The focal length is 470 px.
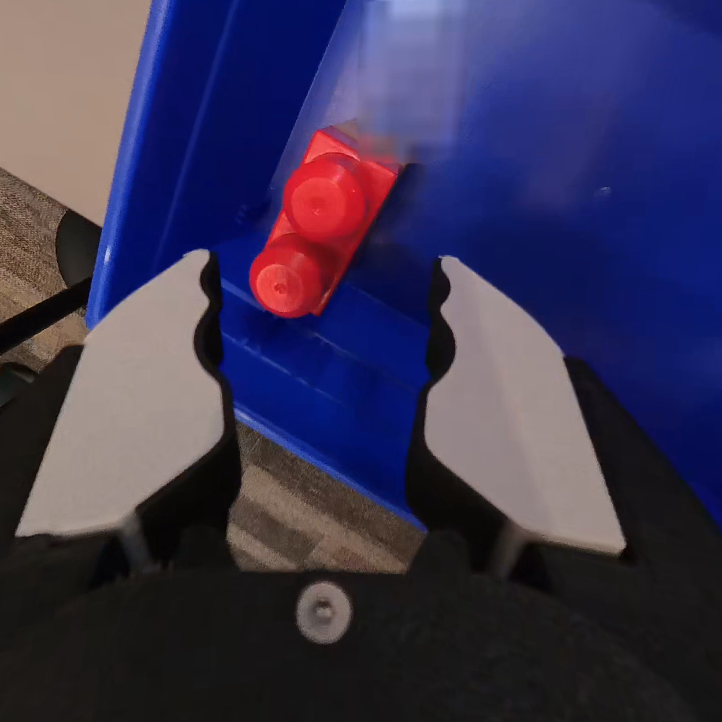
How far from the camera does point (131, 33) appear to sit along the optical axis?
0.188 metres

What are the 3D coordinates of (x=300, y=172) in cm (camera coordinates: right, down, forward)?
(-1.9, -5.9, 13.5)

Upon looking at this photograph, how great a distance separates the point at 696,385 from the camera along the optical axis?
8.95 inches

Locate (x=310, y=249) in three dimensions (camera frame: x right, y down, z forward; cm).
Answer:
(-1.8, -4.0, 15.5)

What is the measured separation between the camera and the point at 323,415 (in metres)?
0.171

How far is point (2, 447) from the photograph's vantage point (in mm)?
69

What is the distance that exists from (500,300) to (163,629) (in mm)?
88

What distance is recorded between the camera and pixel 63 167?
231 mm

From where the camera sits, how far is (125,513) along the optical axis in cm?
6.4

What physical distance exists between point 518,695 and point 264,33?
0.541 feet

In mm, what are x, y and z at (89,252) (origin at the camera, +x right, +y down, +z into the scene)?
(-650, -265, 1034)

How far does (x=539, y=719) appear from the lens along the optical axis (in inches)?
1.95

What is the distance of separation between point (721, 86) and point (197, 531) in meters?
0.217

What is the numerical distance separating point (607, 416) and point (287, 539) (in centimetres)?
166.5

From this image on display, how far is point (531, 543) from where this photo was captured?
0.067 m

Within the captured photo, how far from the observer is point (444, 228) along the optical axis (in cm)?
20.9
